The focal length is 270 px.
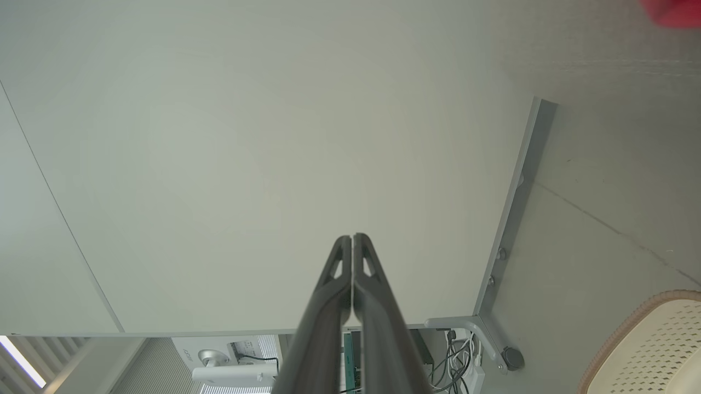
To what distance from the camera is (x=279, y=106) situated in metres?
0.585

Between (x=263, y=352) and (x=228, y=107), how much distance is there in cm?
114.3

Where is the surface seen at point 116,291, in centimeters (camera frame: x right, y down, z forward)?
(-66.9, 20.6, 74.3)

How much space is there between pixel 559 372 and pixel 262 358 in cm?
117.1

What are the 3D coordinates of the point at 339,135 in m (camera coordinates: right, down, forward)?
(-0.027, -0.195, 0.623)

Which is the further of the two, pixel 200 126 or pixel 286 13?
pixel 200 126

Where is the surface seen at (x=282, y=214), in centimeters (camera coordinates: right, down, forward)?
(-18.0, -1.3, 70.0)

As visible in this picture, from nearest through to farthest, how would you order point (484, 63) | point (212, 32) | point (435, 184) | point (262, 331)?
point (212, 32) → point (484, 63) → point (435, 184) → point (262, 331)

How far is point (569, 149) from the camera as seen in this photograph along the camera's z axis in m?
0.605

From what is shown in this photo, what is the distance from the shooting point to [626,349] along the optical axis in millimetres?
363

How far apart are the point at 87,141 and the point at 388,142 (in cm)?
66.4

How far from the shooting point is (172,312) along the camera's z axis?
2.654 ft

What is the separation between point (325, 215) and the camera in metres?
0.710

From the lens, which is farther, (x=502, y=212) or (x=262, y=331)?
(x=262, y=331)

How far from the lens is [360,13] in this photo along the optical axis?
520 millimetres

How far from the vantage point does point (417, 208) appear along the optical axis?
0.718 meters

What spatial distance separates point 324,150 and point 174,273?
0.547 metres

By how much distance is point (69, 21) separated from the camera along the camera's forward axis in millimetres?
455

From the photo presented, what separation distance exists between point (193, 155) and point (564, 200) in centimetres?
87.1

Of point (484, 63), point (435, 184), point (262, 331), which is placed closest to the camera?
point (484, 63)

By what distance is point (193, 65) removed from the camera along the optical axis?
0.526 meters

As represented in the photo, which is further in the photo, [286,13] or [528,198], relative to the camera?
[528,198]

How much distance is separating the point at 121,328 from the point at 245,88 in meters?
0.841
